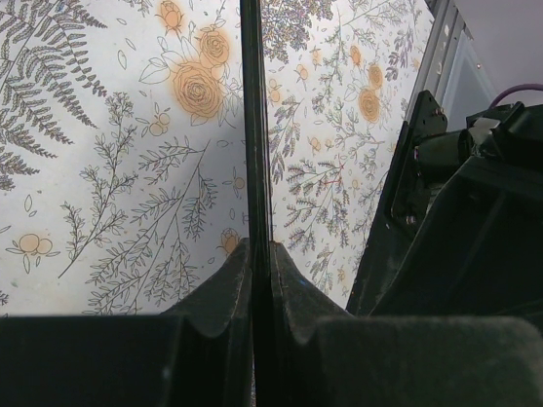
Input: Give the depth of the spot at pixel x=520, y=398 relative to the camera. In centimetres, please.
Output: Roughly 3.0cm.
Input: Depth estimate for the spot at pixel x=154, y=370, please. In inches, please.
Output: About 1.3in from the camera.
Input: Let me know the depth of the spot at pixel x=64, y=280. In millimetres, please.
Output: About 217mm.
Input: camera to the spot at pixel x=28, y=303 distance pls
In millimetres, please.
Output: I'd estimate 204mm.
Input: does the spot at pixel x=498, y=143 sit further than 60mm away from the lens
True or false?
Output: True
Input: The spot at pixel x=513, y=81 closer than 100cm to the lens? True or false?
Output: True
